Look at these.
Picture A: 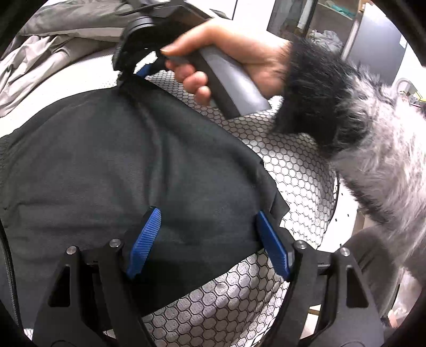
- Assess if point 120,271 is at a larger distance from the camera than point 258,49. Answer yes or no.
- no
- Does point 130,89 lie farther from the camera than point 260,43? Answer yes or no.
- yes
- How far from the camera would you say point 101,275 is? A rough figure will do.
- 5 centimeters
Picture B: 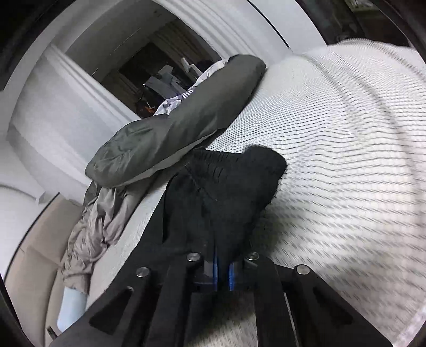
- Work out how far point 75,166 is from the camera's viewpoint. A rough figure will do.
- 141 centimeters
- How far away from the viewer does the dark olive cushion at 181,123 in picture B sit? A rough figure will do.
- 47 centimeters
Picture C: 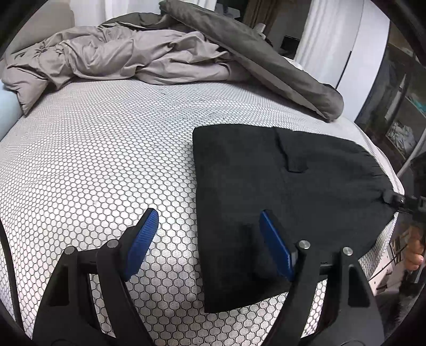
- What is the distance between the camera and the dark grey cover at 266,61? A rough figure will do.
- 50 centimeters
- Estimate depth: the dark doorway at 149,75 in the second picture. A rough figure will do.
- 302 centimeters
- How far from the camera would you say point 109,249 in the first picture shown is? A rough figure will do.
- 6 centimeters
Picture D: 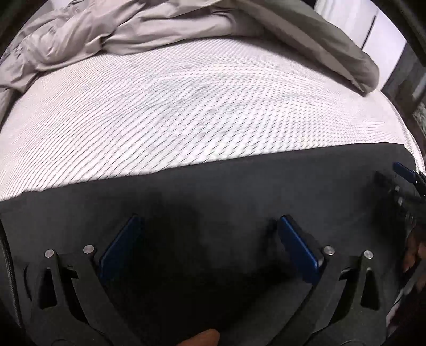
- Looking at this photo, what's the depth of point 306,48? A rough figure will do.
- 27 centimeters
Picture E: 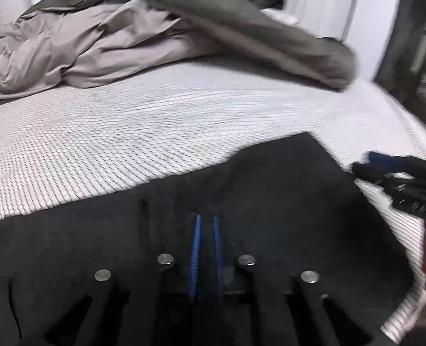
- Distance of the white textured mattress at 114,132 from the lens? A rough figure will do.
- 32 centimeters
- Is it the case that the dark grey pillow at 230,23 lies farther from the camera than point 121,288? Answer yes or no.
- yes
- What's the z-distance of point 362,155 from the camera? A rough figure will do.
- 38 centimeters
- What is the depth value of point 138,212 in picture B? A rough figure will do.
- 65 centimeters
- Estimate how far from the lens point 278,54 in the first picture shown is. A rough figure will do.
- 10 centimeters
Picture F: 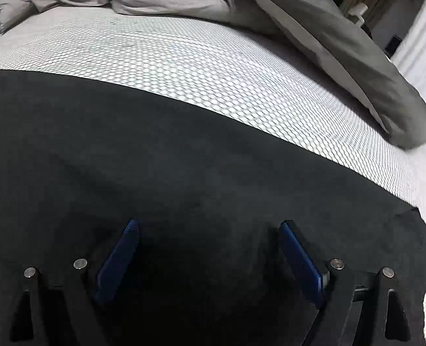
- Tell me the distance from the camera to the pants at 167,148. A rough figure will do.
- 14 centimeters
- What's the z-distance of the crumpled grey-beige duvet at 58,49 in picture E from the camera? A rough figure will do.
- 34 centimeters
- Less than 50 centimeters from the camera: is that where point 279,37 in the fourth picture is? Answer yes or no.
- yes
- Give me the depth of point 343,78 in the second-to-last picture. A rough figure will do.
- 53 centimeters
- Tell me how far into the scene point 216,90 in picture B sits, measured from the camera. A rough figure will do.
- 48 centimeters
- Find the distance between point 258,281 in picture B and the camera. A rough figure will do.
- 6 centimeters
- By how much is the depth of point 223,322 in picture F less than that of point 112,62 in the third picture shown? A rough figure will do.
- 35 centimeters
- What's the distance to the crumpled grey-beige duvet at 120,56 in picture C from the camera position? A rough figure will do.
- 42 centimeters
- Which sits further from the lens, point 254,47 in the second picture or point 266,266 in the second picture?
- point 254,47 in the second picture
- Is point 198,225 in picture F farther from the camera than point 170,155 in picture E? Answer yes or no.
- no
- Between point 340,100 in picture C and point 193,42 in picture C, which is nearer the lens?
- point 193,42 in picture C
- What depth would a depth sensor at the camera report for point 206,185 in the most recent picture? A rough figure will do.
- 13 centimeters
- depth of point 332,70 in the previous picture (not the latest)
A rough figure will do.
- 50 centimeters
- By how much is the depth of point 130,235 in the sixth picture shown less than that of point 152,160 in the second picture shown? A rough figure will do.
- 41 centimeters
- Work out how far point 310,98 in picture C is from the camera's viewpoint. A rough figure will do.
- 54 centimeters
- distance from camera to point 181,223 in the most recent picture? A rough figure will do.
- 11 centimeters
